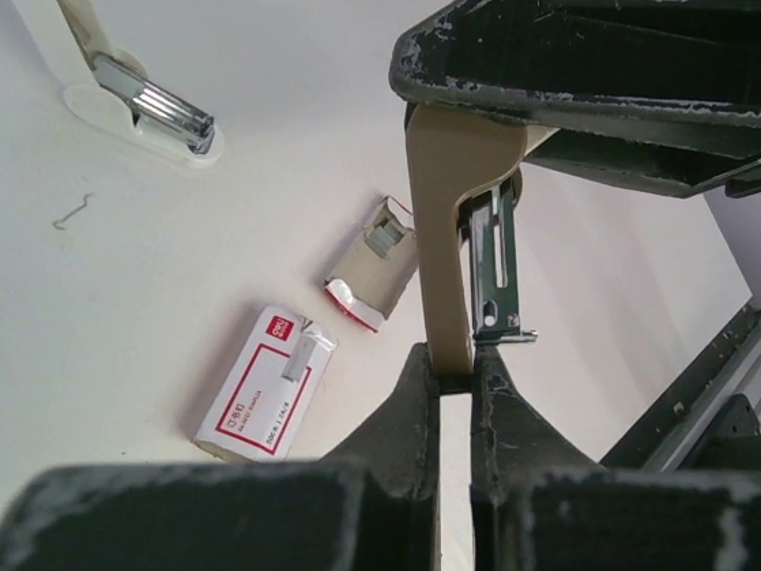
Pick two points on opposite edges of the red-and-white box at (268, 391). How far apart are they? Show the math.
Real size ≈ 3.5 cm
Opposite edges: (231, 371), (304, 411)
Size in the image = sqrt((304 - 231)^2 + (411 - 371)^2) = 83 px
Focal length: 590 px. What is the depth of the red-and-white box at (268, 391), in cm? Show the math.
Depth = focal length * real size / size in the image = 590 * 3.5 / 83 = 24.9 cm
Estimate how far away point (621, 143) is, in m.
0.16
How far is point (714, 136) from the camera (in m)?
0.12
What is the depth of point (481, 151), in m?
0.13
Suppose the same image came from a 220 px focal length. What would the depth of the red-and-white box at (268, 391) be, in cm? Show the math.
Depth = focal length * real size / size in the image = 220 * 3.5 / 83 = 9.3 cm
